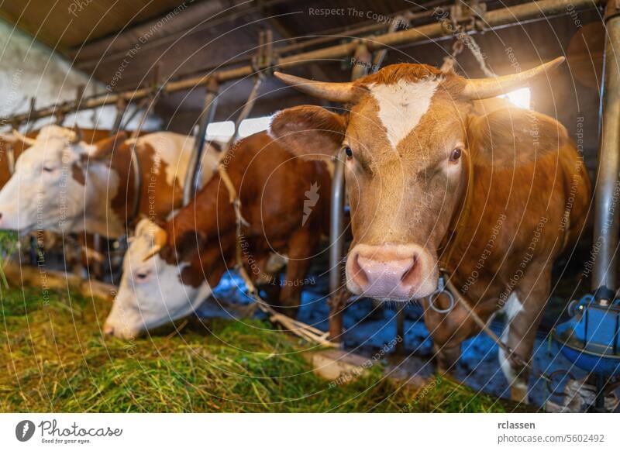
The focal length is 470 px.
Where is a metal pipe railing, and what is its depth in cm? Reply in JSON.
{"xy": [200, 142], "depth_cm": 241.2}
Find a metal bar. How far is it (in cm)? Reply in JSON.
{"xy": [339, 214], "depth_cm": 198.7}
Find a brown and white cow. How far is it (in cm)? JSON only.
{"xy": [431, 186], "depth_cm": 139.8}
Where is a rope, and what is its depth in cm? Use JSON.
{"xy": [250, 285], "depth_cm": 224.0}
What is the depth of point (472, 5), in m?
1.579
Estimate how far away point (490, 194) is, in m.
1.717
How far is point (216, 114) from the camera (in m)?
2.235
